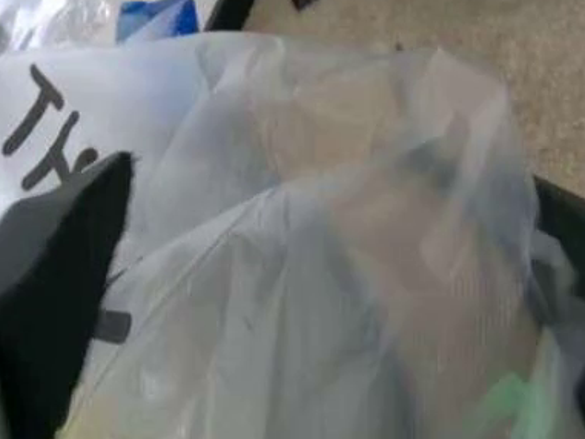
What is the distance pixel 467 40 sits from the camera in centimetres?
48.9

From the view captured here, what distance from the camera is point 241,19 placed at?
2.125ft

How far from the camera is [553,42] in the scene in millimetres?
445

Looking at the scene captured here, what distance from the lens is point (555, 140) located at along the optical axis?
0.41m

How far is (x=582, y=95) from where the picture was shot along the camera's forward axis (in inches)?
16.26

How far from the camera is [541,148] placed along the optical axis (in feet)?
1.35

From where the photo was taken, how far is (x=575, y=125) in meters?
0.41

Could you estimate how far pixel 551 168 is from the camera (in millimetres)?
401
